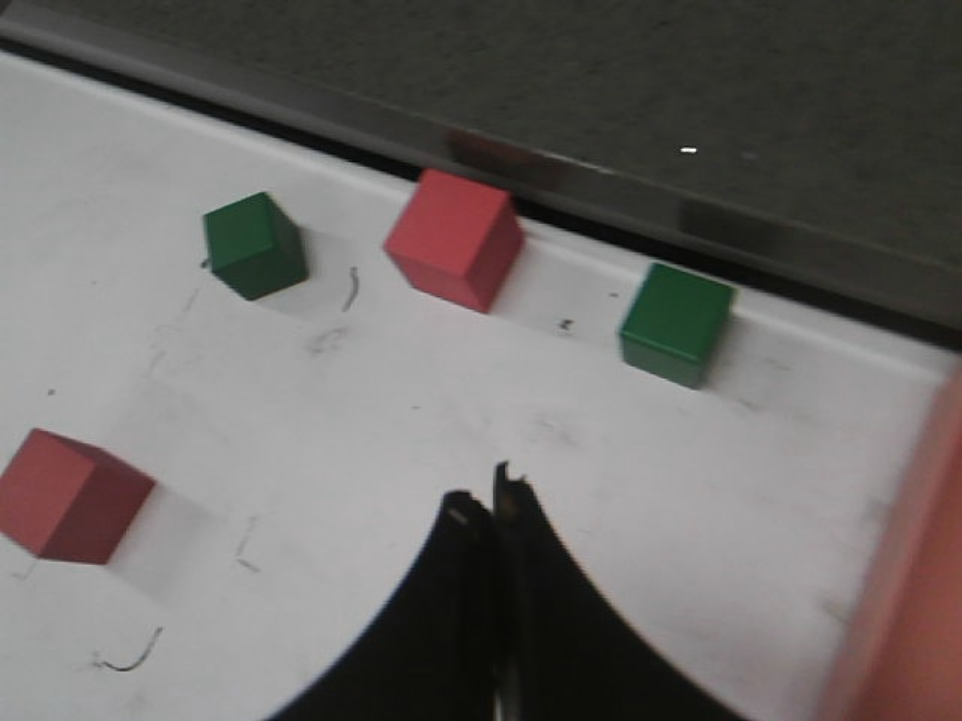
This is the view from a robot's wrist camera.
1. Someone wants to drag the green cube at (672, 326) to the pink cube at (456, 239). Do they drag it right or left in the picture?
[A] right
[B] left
[B] left
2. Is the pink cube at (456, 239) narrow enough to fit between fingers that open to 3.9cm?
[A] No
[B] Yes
[A] No
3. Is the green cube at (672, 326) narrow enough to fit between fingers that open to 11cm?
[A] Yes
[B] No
[A] Yes
